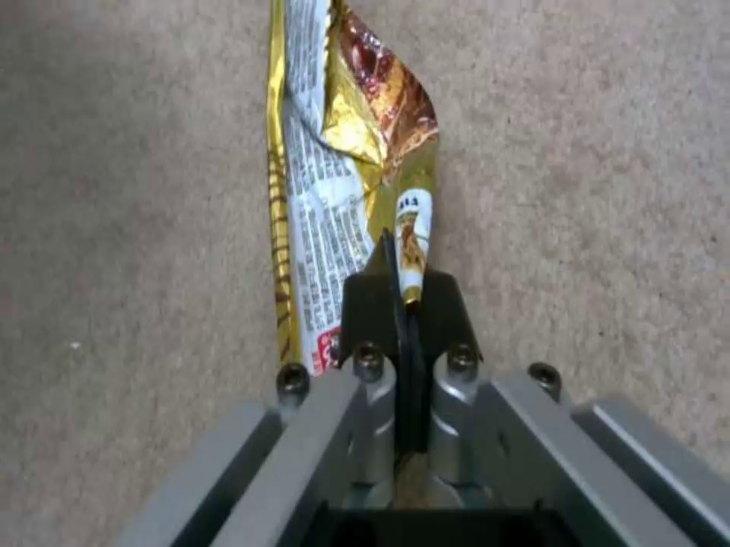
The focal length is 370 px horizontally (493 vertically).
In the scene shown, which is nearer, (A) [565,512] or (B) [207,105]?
(A) [565,512]

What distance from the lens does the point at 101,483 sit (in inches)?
4.32

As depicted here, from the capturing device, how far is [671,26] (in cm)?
22.9

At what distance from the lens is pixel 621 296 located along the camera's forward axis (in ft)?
0.502

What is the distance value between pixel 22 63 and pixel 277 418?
0.189m

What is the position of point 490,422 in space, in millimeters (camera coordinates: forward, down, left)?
(82, 25, -27)

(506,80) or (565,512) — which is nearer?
(565,512)

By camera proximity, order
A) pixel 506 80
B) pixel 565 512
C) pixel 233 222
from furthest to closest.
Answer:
pixel 506 80 → pixel 233 222 → pixel 565 512

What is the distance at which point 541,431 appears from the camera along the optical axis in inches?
2.67

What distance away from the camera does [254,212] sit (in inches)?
5.93

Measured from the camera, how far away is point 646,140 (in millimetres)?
190

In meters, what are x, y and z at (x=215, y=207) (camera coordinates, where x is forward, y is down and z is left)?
(0.150, -0.021, 0.062)

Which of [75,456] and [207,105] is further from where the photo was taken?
[207,105]

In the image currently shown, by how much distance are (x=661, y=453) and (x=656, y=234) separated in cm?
13.5

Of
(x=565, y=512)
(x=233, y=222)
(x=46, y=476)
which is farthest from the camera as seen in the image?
(x=233, y=222)

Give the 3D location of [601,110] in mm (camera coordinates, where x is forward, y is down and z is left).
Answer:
(195, -66, -124)

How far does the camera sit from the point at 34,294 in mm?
129

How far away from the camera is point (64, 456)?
0.366 ft

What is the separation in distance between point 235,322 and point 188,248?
0.031 meters

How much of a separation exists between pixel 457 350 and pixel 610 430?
3.5 cm

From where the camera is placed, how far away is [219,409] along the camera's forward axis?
0.397 ft

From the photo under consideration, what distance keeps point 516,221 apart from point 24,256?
19.4 cm

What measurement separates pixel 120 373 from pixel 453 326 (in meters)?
0.109
